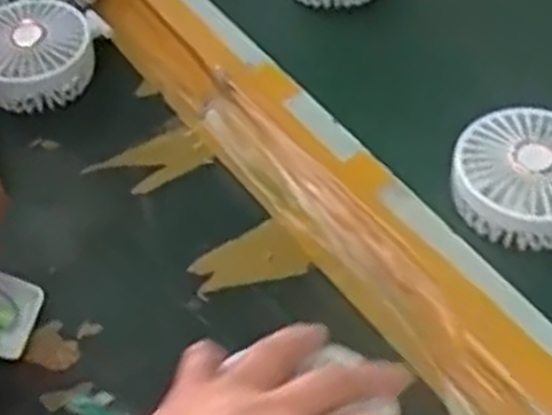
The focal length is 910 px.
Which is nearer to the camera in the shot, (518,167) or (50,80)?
(518,167)

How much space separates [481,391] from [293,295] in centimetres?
12.8

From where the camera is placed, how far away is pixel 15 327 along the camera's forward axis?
53.1cm

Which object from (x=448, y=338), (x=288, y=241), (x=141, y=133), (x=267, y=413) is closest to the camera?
(x=267, y=413)

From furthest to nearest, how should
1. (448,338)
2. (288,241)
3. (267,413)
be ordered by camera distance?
(288,241) → (448,338) → (267,413)

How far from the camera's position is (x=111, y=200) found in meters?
0.614

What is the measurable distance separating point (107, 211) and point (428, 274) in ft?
0.716

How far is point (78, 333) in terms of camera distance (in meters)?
0.546

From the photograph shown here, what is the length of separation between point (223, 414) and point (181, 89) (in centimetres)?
36.0

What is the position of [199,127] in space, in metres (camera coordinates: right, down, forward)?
(-0.056, -0.058, 0.662)

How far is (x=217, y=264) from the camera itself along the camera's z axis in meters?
0.582

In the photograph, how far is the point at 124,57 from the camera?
695mm

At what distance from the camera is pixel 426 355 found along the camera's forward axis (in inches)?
20.56

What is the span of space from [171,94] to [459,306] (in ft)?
0.922

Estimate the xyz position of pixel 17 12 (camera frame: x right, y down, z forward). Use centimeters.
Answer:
(-19.4, -14.7, 67.2)

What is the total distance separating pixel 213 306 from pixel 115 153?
0.502 ft

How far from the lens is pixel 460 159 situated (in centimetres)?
56.4

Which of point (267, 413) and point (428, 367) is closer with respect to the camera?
point (267, 413)

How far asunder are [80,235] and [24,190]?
0.189 ft

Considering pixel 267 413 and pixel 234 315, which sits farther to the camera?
pixel 234 315

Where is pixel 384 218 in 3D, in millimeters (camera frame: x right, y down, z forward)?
(66, 7, 568)

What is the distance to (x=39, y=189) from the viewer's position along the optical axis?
618 mm

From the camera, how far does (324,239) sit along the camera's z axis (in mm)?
595
